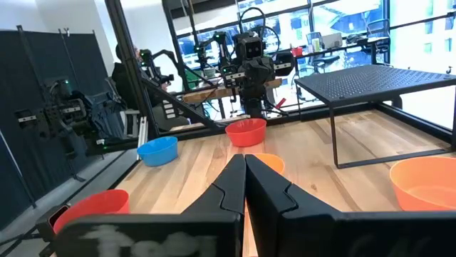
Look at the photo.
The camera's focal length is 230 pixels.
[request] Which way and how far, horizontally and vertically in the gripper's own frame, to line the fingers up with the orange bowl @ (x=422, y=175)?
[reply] right: 27.8 cm and down: 13.1 cm
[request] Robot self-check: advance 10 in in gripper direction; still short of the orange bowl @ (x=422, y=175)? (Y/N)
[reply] N
